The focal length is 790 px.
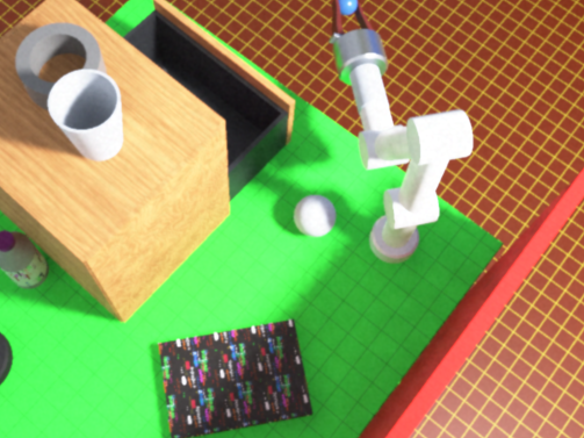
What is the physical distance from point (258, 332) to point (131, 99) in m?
0.435

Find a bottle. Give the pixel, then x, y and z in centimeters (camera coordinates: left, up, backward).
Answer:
[20, 259], at (41.6, -6.2, -120.1)

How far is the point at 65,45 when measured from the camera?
1.082m

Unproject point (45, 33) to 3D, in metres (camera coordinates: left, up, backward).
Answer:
(0.332, 0.251, -1.054)

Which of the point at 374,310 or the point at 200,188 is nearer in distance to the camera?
the point at 200,188

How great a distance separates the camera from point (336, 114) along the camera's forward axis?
7.713 ft

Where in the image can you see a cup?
(86, 110)

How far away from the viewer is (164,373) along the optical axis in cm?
125.1

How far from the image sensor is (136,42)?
4.503ft

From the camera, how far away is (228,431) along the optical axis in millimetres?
1244

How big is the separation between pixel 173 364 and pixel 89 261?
1.045 feet

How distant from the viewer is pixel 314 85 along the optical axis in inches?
93.80

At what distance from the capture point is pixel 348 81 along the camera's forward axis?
1.338 meters

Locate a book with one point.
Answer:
(233, 380)

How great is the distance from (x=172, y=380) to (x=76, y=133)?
18.74 inches

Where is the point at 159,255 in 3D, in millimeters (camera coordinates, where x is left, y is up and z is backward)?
(203, -55, -1209)

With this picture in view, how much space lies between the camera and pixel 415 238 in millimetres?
1337

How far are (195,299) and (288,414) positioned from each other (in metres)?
0.241

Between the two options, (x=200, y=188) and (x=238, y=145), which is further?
(x=238, y=145)
